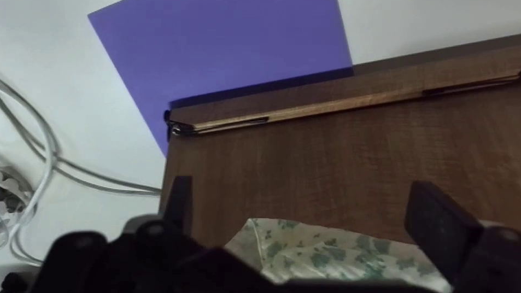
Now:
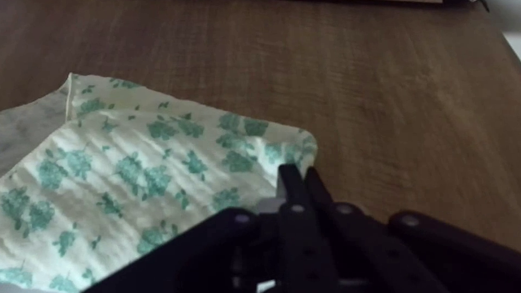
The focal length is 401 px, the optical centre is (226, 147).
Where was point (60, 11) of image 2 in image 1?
[220, 156]
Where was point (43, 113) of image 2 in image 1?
[240, 249]
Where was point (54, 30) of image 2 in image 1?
[222, 175]
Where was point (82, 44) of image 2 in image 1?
[244, 184]
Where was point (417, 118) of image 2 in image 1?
[503, 209]
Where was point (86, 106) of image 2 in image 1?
[271, 248]
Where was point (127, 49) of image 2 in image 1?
[274, 182]
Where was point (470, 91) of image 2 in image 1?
out of view
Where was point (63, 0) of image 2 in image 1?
[219, 146]
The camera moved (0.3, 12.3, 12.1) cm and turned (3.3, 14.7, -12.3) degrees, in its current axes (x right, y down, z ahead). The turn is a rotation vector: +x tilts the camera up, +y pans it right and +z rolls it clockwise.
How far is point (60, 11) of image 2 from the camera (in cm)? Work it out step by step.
Same point in image 1: (220, 156)
Lens distortion: small
Without the rotation = (220, 156) rotated by (-3.3, -14.7, 12.3) degrees = (111, 167)
Parallax in y = 167 − 11 = 156 px
Pixels from centre = 167 − 147 = 20 px
Depth = (focal length × move down − pixels from centre × move ahead) ÷ parallax = (401 × 12.3 − 20 × 12.1) ÷ 156 = (4932.3 − 242) ÷ 156 = 4690.3 ÷ 156 = 30.1 cm
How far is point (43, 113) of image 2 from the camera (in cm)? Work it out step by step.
Same point in image 1: (240, 249)
Lens distortion: small
Without the rotation = (240, 249) rotated by (-3.3, -14.7, 12.3) degrees = (110, 267)
Parallax in y = 267 − 113 = 154 px
Pixels from centre = 267 − 147 = 120 px
Depth = (focal length × move down − pixels from centre × move ahead) ÷ parallax = (401 × 12.3 − 120 × 12.1) ÷ 154 = (4932.3 − 1452) ÷ 154 = 3480.3 ÷ 154 = 22.6 cm
